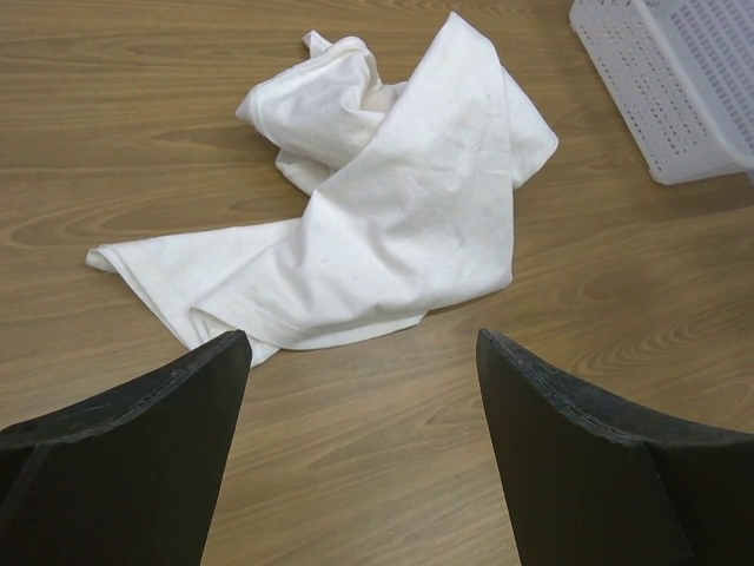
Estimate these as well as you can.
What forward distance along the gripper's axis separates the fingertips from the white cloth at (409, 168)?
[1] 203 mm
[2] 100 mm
[1]
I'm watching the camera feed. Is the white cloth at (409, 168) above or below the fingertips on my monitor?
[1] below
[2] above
[2]
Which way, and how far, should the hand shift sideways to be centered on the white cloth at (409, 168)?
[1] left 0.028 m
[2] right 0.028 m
[2]
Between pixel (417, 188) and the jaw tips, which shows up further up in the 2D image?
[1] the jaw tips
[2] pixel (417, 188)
[2]
